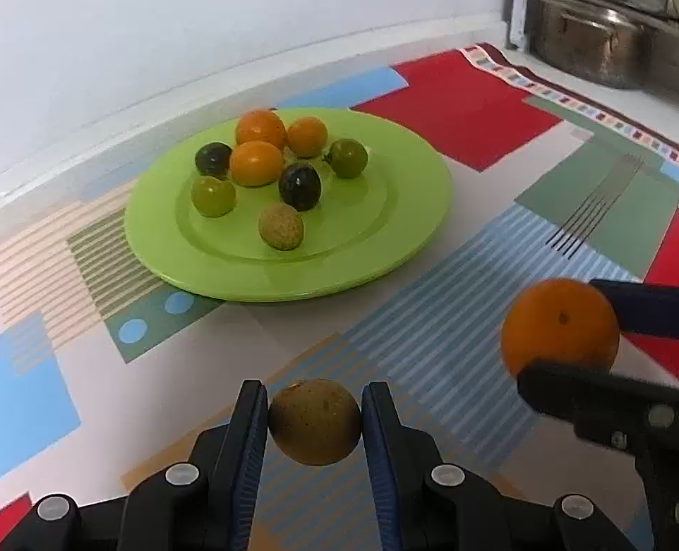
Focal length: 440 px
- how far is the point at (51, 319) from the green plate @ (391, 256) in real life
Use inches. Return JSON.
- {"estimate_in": 8.1}
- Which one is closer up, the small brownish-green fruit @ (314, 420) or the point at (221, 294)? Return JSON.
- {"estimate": "small brownish-green fruit @ (314, 420)"}
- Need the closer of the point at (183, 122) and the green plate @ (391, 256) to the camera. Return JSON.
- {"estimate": "green plate @ (391, 256)"}
